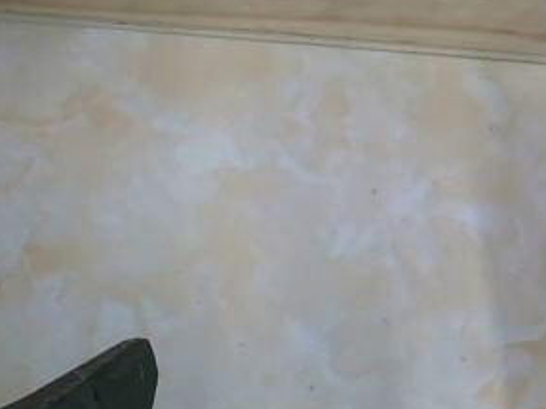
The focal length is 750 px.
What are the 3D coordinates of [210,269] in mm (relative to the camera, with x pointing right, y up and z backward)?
(-22, -23, -268)

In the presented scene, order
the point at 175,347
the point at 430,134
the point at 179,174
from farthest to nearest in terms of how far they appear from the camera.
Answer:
the point at 430,134 → the point at 179,174 → the point at 175,347

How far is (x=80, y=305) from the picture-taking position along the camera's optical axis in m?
0.26

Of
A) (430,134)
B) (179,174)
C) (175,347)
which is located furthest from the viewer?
(430,134)

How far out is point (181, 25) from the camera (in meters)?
0.30

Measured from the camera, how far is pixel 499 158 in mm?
306

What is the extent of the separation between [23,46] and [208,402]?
0.14m

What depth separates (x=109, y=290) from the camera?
0.26 meters

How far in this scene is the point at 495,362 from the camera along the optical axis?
0.27 meters

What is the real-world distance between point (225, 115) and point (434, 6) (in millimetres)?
90

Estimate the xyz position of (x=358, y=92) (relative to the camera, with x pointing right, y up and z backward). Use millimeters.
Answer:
(35, 45, -305)

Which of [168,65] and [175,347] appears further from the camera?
[168,65]

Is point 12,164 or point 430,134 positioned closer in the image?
point 12,164

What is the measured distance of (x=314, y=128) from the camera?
0.30 meters

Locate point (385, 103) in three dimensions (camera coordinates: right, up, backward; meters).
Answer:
(0.046, 0.041, -0.306)

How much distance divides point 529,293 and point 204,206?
0.434 ft

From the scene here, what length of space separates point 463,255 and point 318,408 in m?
0.08

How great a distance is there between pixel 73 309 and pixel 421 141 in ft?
0.49

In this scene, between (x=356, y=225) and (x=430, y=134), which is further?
(x=430, y=134)

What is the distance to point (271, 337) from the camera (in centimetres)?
26.3

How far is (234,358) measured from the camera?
0.26m

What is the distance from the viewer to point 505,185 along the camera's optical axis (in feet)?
0.99

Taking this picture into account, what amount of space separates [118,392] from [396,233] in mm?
172
